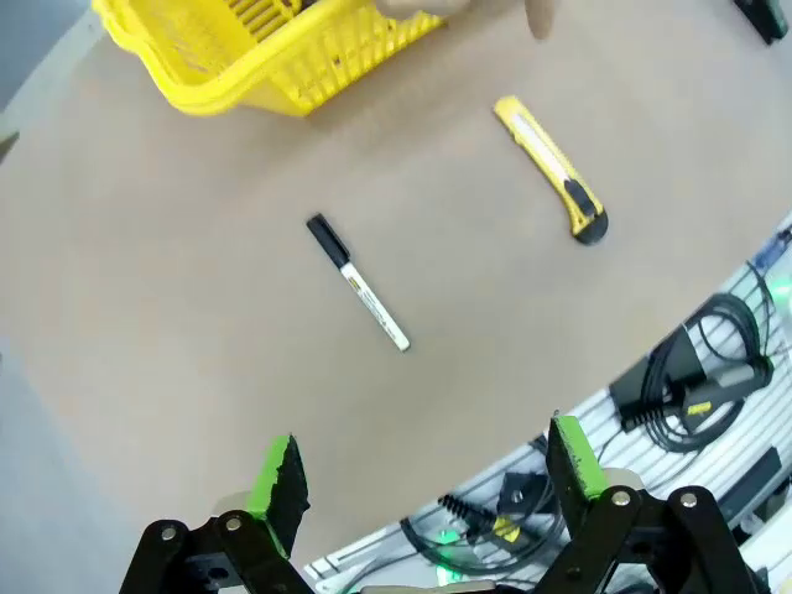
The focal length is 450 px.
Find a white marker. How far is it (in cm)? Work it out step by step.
Pixel: (357, 282)
Opposite edges: (312, 217), (407, 349)
Span in pixels = sqrt((407 - 312)**2 + (349 - 217)**2) = 163 px
Actual span ~ 13.9 cm
Distance = focal length * actual span / span in pixels = 450 * 13.9 / 163 = 38.4 cm
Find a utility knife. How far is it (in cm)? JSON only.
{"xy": [551, 168], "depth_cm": 35.7}
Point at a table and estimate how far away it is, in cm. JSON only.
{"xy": [149, 371], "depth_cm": 40.3}
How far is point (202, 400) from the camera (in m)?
0.405
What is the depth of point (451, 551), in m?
0.557
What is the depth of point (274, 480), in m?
0.115
